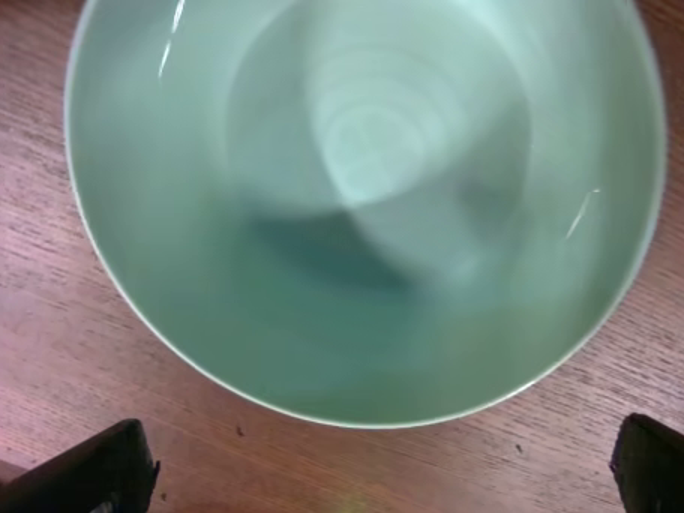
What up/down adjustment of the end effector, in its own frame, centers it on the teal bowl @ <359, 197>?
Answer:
2.8 cm up
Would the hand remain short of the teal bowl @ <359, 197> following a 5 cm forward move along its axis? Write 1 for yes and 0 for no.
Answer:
1
